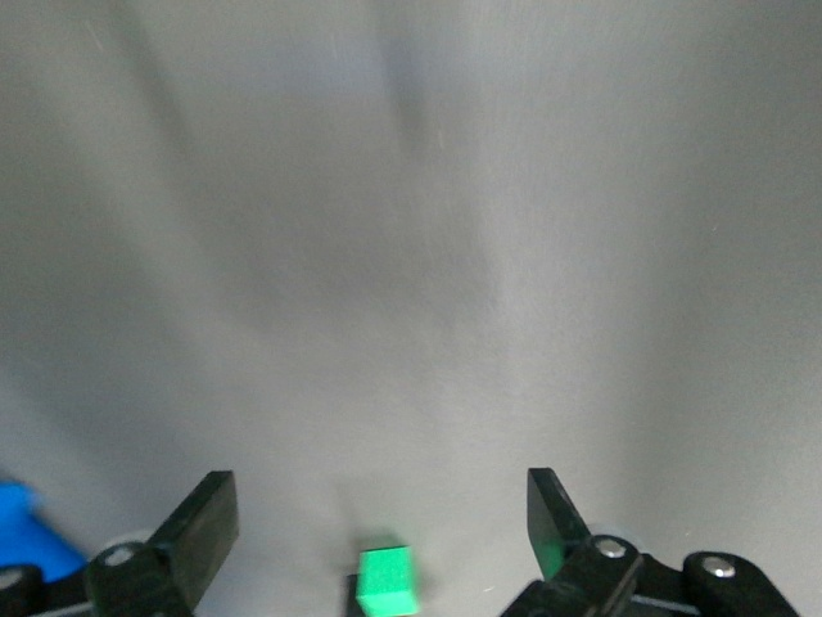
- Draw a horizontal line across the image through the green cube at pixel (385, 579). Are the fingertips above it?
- Yes.
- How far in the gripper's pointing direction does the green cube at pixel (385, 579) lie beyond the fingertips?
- About 0.193m, forward only.
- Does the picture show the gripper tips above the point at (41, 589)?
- Yes.
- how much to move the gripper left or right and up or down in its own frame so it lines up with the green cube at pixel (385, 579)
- Move 0.012m left and 0.154m down.
